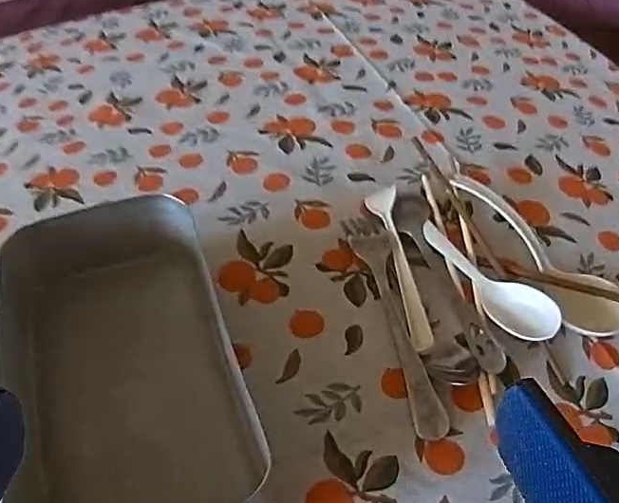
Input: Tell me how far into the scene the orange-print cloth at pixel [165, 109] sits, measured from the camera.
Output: Estimated at 52.5 cm.
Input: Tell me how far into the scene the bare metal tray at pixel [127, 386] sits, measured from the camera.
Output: Estimated at 31.6 cm.
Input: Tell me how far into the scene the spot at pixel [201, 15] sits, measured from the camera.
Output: Estimated at 68.5 cm.
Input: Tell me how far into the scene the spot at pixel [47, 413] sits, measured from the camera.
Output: Estimated at 30.1 cm.
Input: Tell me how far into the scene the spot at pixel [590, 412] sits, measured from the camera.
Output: Estimated at 30.2 cm.
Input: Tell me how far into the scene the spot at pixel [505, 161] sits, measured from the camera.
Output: Estimated at 46.4 cm.
